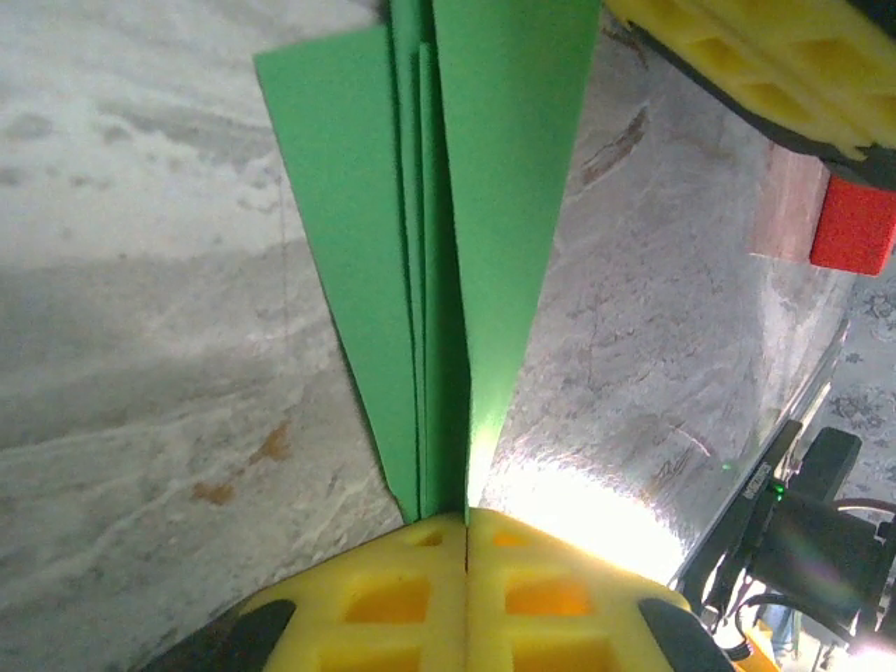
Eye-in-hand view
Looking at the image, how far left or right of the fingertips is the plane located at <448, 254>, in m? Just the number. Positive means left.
+0.002
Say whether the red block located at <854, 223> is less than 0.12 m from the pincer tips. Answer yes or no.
No.
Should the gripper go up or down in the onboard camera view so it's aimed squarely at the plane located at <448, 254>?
up
